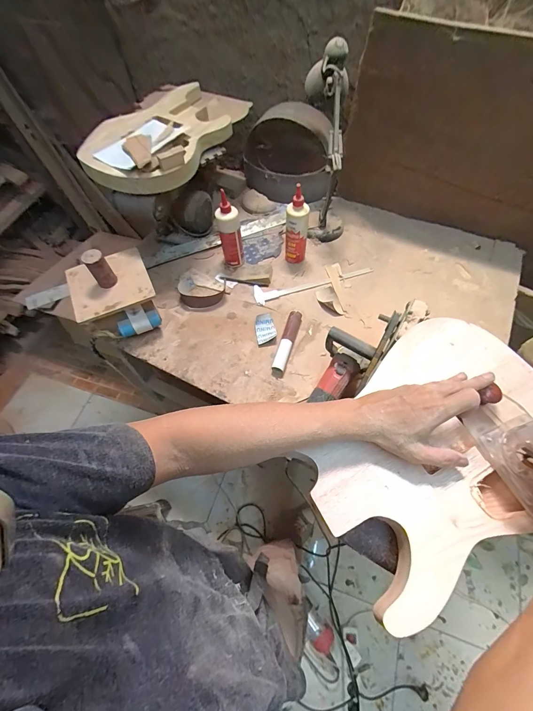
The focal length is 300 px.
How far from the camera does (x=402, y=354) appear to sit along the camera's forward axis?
478 mm

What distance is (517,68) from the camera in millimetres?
663

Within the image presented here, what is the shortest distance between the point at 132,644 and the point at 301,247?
0.942 m

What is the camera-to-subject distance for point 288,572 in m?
0.743

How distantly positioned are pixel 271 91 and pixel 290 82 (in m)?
0.076

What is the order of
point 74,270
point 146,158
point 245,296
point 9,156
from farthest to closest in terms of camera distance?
point 9,156, point 245,296, point 74,270, point 146,158

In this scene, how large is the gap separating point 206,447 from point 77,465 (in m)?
0.121

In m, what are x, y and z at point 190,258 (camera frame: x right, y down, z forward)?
(-0.253, -0.324, 1.011)

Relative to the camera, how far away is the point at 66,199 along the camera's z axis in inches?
58.54

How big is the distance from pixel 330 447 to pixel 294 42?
116.2 centimetres

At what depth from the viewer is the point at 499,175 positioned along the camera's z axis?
84.8 cm

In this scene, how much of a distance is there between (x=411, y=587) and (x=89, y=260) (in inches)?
32.55

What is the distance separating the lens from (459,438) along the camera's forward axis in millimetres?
420

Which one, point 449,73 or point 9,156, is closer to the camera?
point 449,73

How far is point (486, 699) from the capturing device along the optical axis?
23.9cm

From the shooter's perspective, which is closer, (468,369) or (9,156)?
(468,369)

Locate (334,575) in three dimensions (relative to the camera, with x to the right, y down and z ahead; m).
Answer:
(0.261, 0.840, 1.159)

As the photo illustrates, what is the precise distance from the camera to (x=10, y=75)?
115.1 cm

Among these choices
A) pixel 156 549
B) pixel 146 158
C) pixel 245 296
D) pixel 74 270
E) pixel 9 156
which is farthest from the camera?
pixel 9 156

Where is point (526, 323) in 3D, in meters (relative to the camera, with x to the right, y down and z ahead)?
(0.909, -0.112, 1.059)

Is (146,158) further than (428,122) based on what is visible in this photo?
No

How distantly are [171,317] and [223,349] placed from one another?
19.3 centimetres

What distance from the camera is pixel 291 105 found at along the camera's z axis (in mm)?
1053
